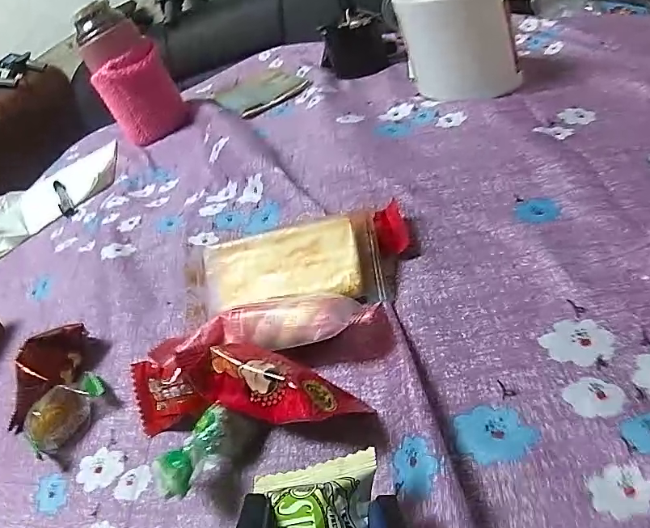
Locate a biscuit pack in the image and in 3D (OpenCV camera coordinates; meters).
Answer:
[289,258], at (-0.016, -0.003, 0.223)

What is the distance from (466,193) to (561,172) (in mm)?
55

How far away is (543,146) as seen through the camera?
0.271 m

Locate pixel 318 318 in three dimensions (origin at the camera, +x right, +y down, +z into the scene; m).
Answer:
(-0.003, 0.021, 0.189)

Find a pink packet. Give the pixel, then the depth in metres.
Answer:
(307, 319), 0.189 metres

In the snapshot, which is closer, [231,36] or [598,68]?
[598,68]

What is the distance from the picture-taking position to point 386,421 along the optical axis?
161mm

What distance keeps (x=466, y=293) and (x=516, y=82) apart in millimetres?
232

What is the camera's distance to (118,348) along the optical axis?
24.5 cm

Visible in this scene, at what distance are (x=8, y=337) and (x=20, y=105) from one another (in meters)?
1.575

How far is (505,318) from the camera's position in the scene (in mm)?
182

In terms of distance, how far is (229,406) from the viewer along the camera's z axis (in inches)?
6.45

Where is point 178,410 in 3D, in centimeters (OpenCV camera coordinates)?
(-5.9, 5.7, 18.7)

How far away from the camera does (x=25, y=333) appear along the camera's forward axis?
304 millimetres

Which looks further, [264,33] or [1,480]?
[264,33]

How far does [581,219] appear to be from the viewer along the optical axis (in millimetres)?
213

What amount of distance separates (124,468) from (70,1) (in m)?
1.954

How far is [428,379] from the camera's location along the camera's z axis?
0.561 ft

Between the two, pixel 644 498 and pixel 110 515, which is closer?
pixel 644 498
